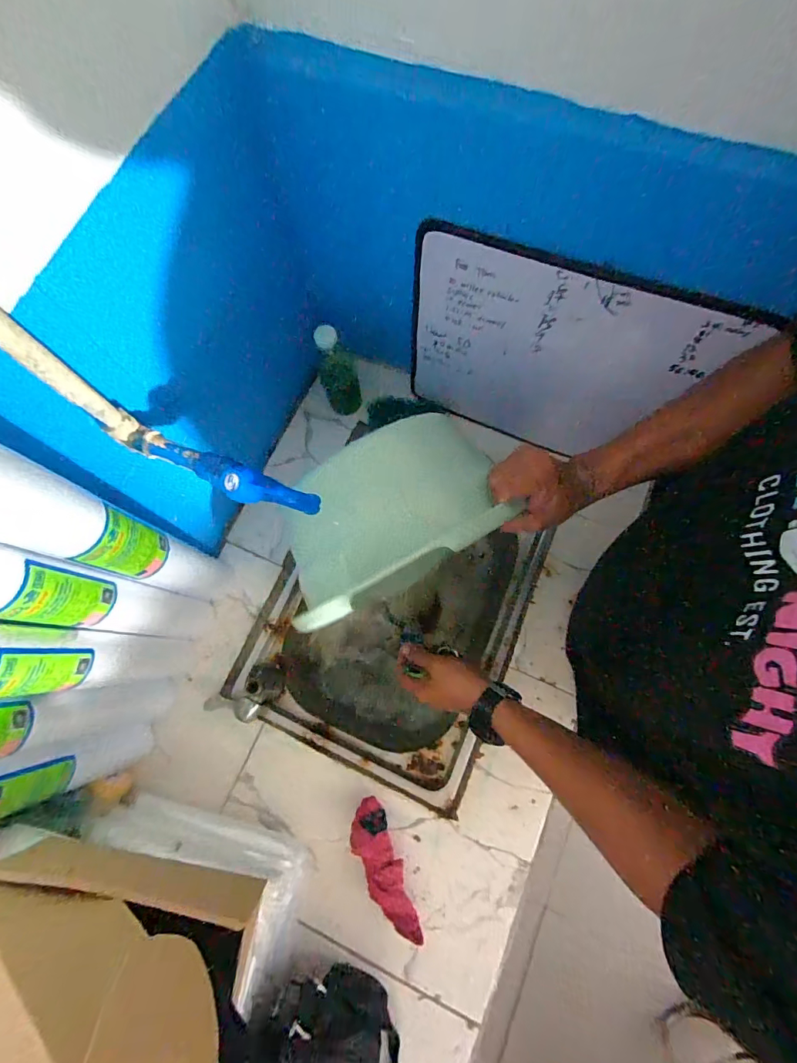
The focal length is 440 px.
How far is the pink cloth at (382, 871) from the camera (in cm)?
55.1
